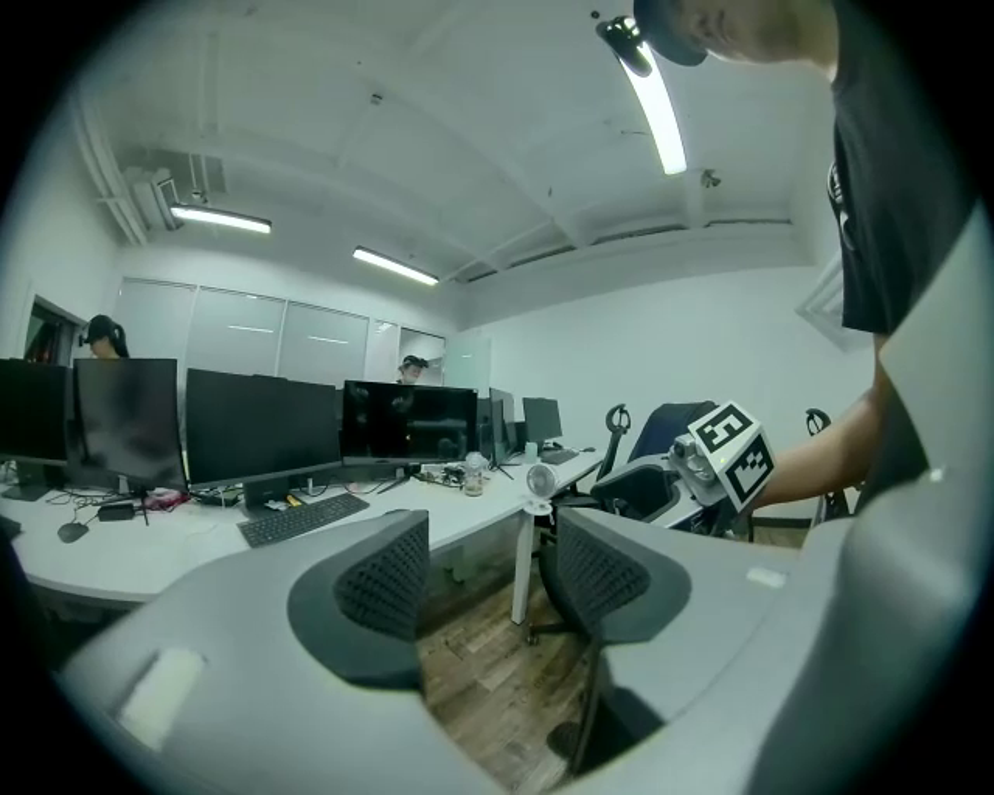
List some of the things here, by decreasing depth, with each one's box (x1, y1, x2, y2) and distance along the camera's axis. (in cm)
black computer monitor: [523, 398, 562, 444]; 176.6 cm
black keyboard: [540, 450, 578, 466]; 167.0 cm
black computer monitor: [475, 398, 495, 460]; 133.6 cm
black computer monitor: [489, 388, 516, 464]; 133.5 cm
black computer monitor: [342, 380, 477, 463]; 96.3 cm
clear plastic bottle: [463, 452, 488, 497]; 94.2 cm
white round object: [527, 464, 558, 502]; 93.1 cm
white round object: [523, 498, 553, 517]; 87.0 cm

